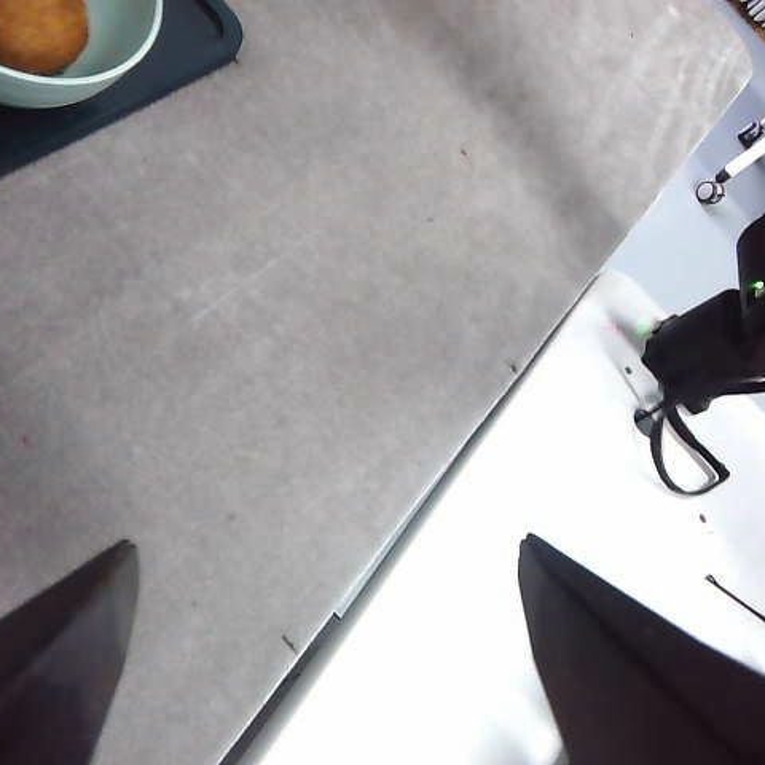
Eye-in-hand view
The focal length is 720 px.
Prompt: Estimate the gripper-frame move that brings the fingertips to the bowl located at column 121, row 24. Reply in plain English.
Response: To bring the fingertips to the bowl located at column 121, row 24, the gripper must move 10.1 cm left, 11.0 cm up and 28.2 cm forward.

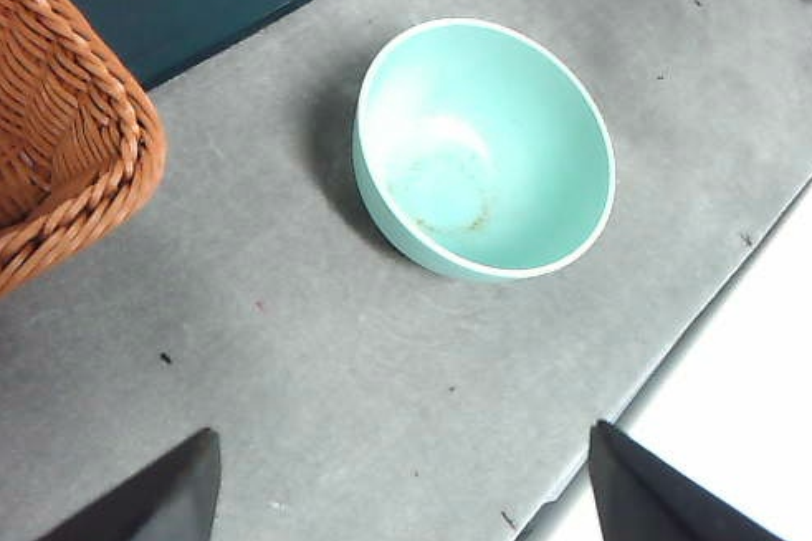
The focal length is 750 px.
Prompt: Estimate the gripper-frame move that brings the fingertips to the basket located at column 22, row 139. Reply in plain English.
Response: To bring the fingertips to the basket located at column 22, row 139, the gripper must move 14.9 cm left, 1.5 cm up and 18.4 cm forward.

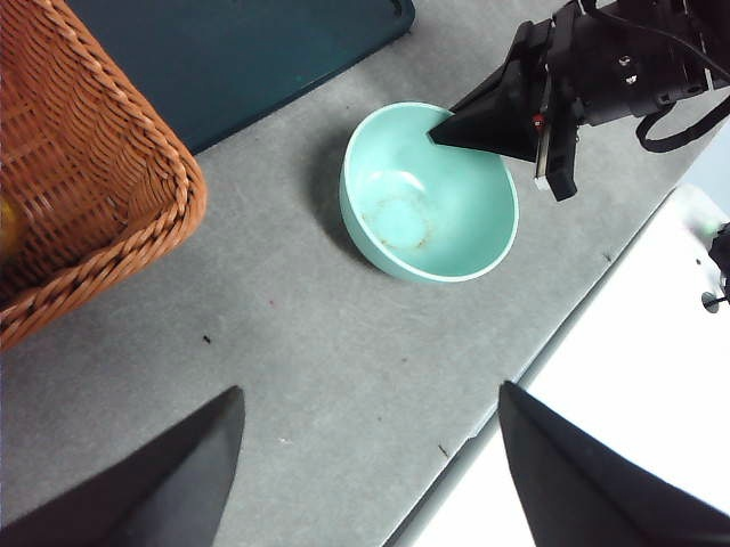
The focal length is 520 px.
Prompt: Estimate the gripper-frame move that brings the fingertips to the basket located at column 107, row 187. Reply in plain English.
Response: To bring the fingertips to the basket located at column 107, row 187, the gripper must move 14.9 cm left, 1.5 cm up and 18.3 cm forward.

